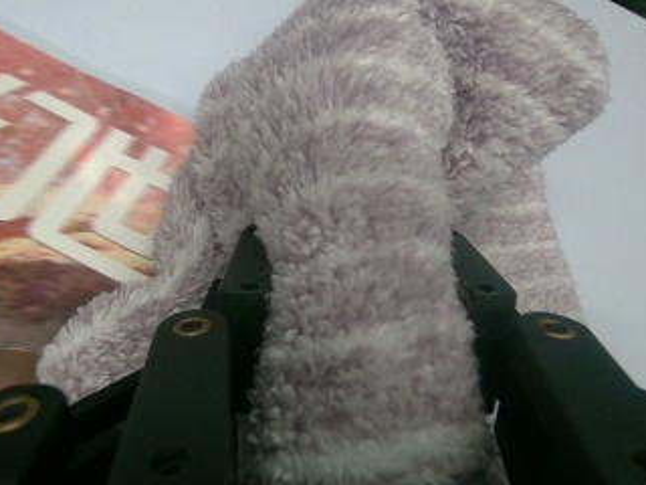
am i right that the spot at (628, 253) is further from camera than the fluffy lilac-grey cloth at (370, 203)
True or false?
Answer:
true
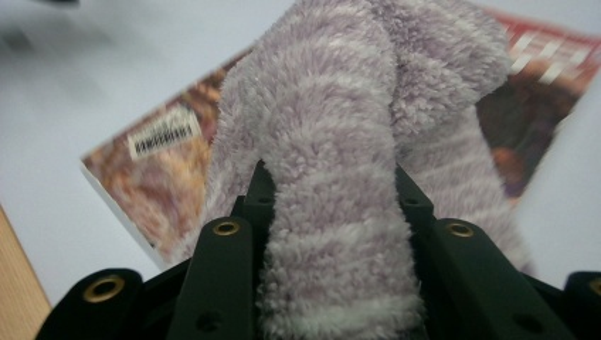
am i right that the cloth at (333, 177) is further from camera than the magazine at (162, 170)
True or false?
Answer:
false
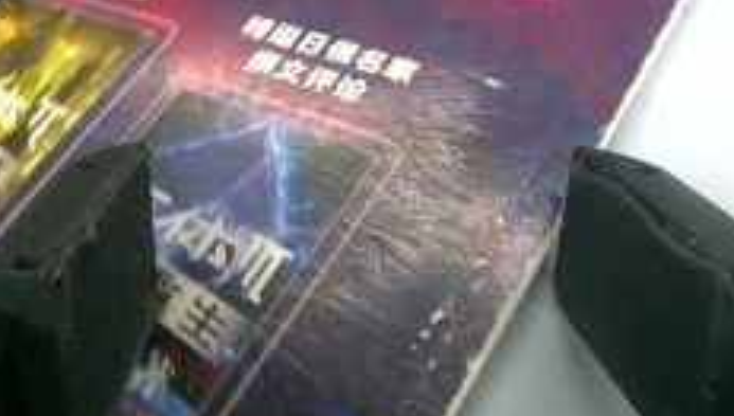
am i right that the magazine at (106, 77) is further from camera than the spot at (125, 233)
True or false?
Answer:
true
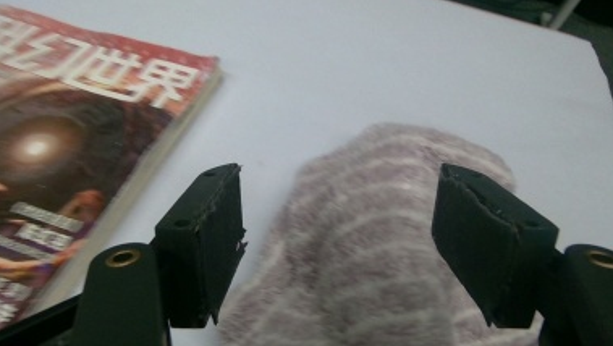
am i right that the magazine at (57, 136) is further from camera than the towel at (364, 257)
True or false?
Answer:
true
